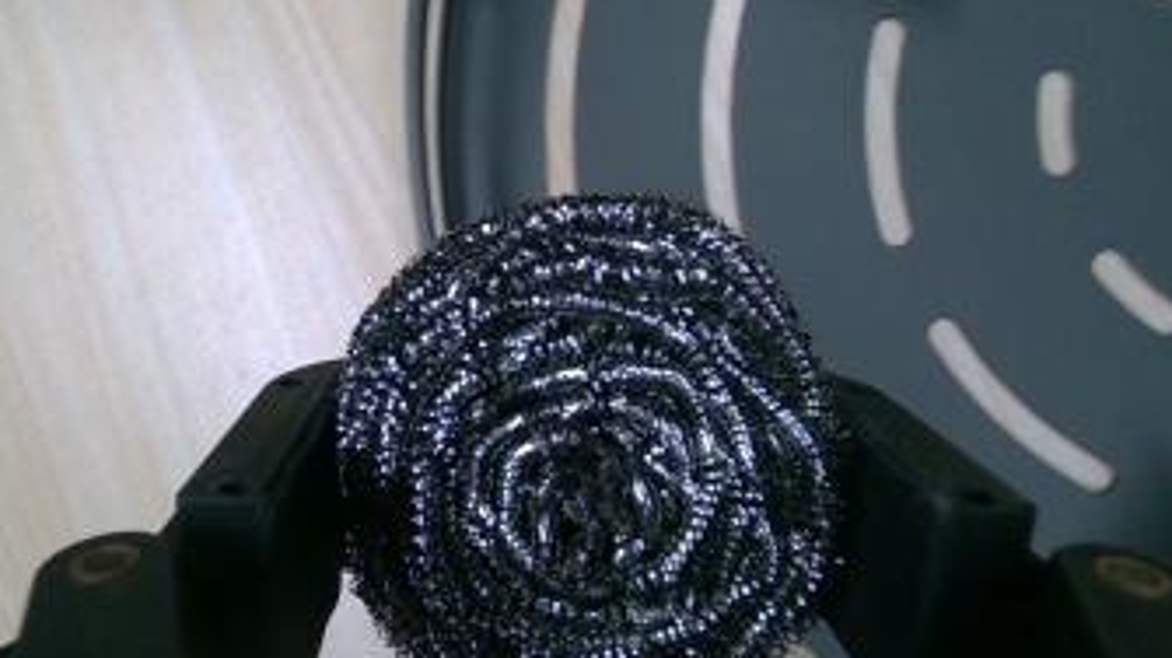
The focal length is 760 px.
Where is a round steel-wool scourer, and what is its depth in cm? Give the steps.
Pixel: (589, 428)
Edge pixels: (345, 476), (830, 455)
Size in the image = sqrt((830 - 345)**2 + (476 - 455)**2) = 485 px
Real size ~ 4.5 cm
Distance = focal length * real size / size in the image = 760 * 4.5 / 485 = 7.1 cm
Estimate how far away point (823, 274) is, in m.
0.193
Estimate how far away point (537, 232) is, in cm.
7.0
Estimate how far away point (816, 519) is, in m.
0.069
